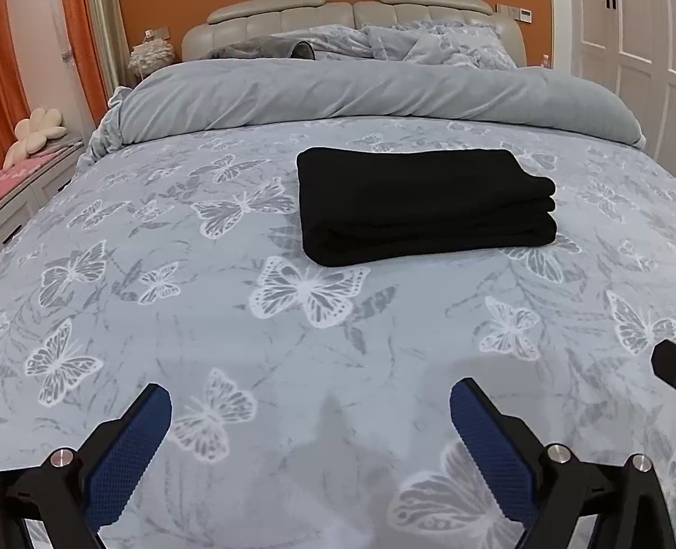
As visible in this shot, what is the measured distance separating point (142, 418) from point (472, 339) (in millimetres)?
252

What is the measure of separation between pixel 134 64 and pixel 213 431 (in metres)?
2.168

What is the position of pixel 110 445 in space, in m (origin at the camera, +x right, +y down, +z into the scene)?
(-0.059, 0.045, 0.068)

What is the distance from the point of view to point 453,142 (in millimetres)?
651

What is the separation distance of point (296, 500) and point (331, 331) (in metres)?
0.144

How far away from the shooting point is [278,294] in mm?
328

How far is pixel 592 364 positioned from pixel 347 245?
10.42 inches

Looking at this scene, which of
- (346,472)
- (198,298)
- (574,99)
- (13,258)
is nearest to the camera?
(346,472)

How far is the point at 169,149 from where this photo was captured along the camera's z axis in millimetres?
772

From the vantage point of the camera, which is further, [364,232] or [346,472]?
[364,232]

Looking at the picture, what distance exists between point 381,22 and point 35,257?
5.606 ft

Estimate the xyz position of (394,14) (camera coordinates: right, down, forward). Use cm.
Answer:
(31.5, -130.0, 135.3)

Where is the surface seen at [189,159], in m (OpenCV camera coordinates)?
(-0.322, -0.254, 0.677)

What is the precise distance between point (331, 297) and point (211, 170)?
0.435 metres

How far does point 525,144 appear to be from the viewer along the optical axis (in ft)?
2.152

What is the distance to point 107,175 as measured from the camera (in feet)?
2.271

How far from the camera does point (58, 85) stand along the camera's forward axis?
1288 mm

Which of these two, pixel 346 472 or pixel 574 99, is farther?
pixel 574 99

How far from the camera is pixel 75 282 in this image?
0.365m

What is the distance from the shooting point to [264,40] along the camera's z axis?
1076mm

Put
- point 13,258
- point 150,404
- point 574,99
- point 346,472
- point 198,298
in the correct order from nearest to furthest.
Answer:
point 150,404 → point 346,472 → point 198,298 → point 13,258 → point 574,99

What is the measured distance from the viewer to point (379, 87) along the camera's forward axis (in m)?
0.797

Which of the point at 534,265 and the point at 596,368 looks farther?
the point at 534,265
